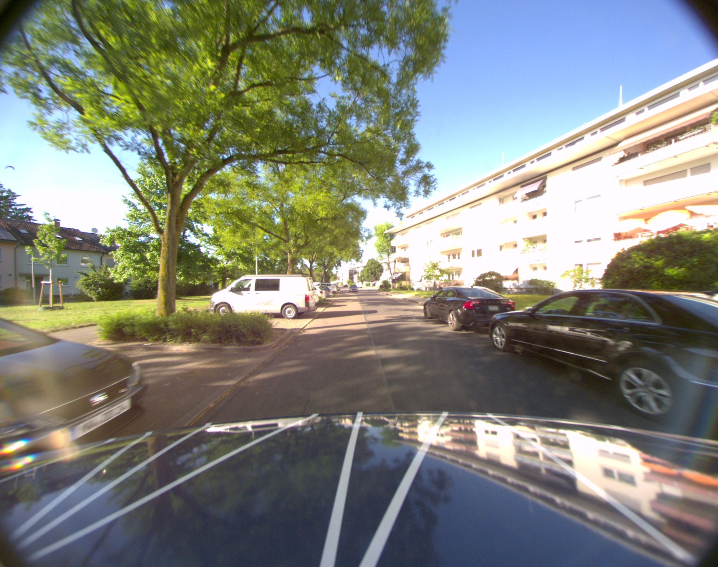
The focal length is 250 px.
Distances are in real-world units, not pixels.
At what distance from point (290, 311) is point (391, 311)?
5.34 meters

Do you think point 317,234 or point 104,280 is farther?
point 104,280

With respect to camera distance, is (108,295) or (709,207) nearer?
(709,207)

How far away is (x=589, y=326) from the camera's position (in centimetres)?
345

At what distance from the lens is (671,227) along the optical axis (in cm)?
1690

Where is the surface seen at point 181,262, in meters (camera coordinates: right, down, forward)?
(-17.70, -2.36, 24.89)

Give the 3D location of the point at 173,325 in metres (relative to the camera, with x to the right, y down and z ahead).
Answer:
(-4.71, 0.99, 6.37)

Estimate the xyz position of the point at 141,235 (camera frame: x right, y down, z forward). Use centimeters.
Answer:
(-1866, -431, 2150)

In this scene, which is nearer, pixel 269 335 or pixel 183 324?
pixel 183 324

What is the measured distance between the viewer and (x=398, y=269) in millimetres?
48017

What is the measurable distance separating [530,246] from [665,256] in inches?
818

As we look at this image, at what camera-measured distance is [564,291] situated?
22638 mm

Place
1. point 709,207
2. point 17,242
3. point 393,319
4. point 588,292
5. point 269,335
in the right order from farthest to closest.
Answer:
point 17,242 → point 588,292 → point 709,207 → point 393,319 → point 269,335

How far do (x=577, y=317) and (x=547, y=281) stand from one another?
2153 cm

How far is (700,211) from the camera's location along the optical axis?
1390 centimetres

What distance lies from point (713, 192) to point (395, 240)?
1475 inches

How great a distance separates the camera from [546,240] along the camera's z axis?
26405 mm

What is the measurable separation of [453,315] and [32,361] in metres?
8.21

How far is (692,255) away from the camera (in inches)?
281

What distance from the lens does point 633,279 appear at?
7958 millimetres

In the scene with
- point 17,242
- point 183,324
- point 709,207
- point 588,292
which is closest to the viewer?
point 183,324

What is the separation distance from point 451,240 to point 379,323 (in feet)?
91.1

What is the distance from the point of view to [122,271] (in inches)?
813
